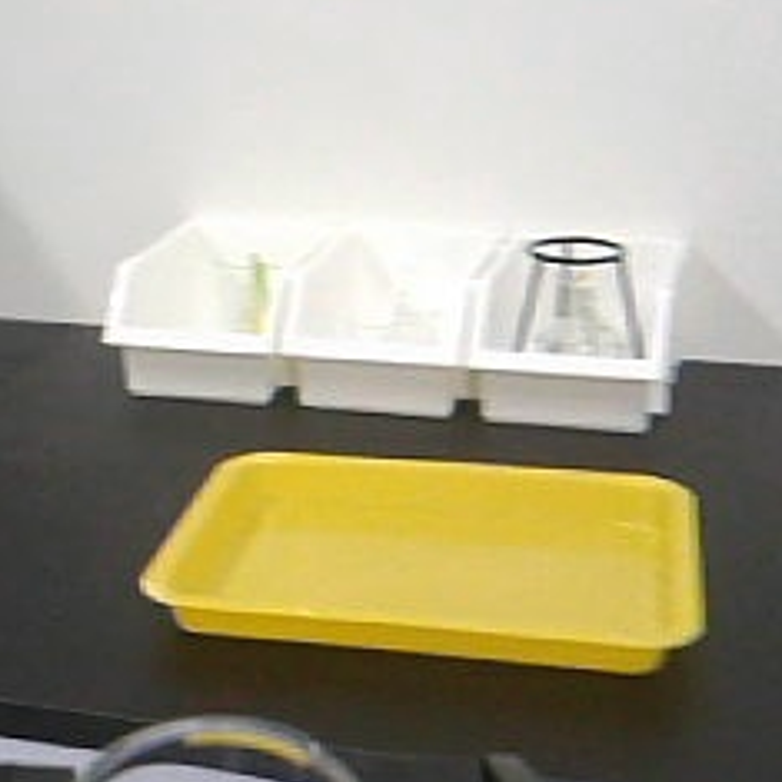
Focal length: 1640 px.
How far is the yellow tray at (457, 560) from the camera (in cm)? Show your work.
Actual span: about 33.9 cm
Edge pixels: (164, 540), (702, 578)
Span in pixels = sqrt((702 - 164)^2 + (578 - 540)^2) = 539 px
Distance from the camera = focal length * actual span / span in pixels = 1640 * 33.9 / 539 = 103.1 cm
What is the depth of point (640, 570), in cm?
108.8
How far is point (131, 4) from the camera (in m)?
1.576
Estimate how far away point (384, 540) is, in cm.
115.4
